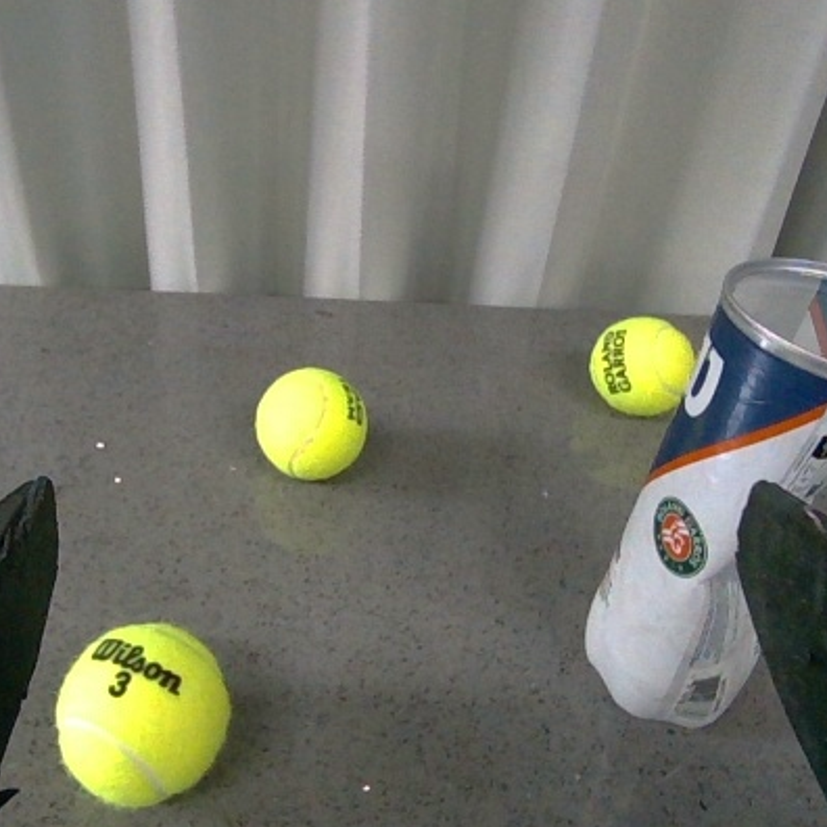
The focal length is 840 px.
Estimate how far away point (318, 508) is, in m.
0.497
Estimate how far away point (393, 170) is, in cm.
65.4
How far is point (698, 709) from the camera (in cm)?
37.2
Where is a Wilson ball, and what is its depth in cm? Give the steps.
Location: (145, 715)
Endpoints: (80, 654), (203, 776)
Apparent span = sqrt((203 - 80)^2 + (776 - 654)^2) = 173 px
Actual span: about 6.8 cm
Distance = focal length * actual span / apparent span = 840 * 6.8 / 173 = 33.0 cm
